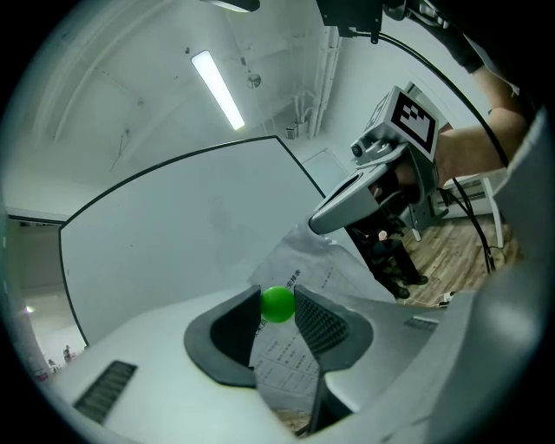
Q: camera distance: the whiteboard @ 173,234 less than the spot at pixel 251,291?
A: nope
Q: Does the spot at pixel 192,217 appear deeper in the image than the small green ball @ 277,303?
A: yep
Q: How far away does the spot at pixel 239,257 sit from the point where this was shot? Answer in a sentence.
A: I'd estimate 0.382 metres.
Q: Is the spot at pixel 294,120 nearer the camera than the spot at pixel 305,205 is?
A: nope
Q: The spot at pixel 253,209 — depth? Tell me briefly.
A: Close to 0.457 metres.
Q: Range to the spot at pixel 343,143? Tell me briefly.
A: Approximately 2.706 metres.
